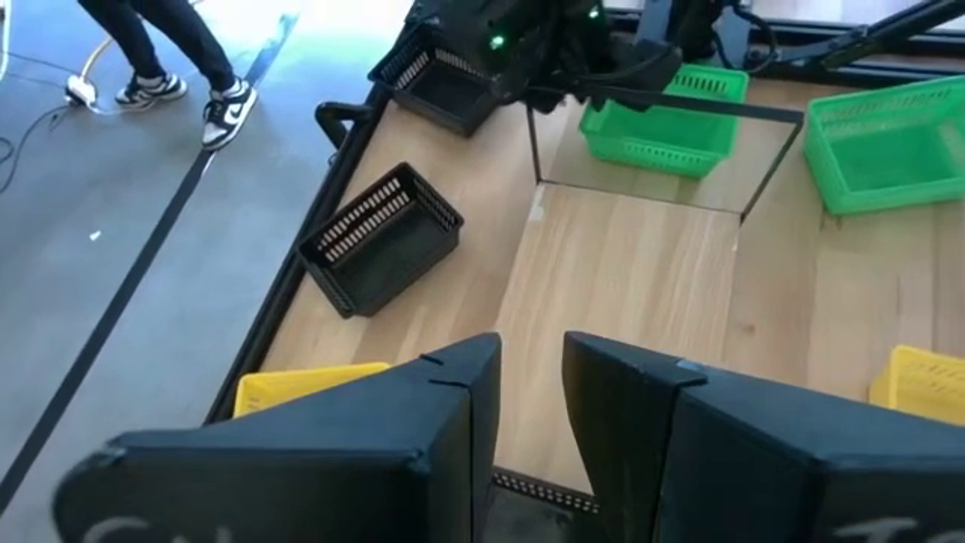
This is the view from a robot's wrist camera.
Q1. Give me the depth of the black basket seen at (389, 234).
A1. The depth is 58.6 centimetres.

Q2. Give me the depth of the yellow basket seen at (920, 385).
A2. The depth is 41.0 centimetres.

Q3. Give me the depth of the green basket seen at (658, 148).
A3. The depth is 50.4 centimetres.

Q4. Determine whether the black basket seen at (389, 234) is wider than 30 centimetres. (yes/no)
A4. no

